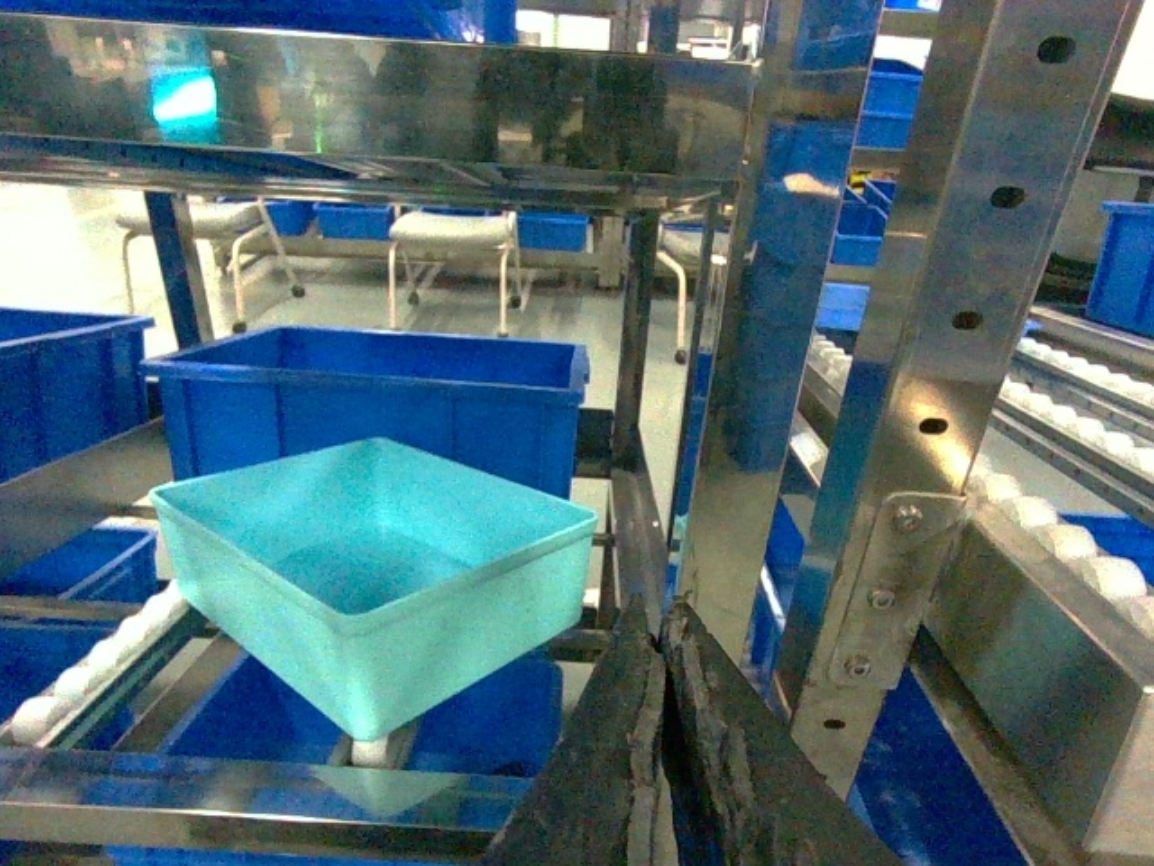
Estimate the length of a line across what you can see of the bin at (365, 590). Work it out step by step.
Real span ≈ 31.5 cm
Edge pixels: (217, 624), (590, 541)
Span in the image = √((590 - 217)² + (624 - 541)²) = 382 px
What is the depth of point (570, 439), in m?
0.818
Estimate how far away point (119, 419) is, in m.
1.090
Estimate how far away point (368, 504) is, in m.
0.813
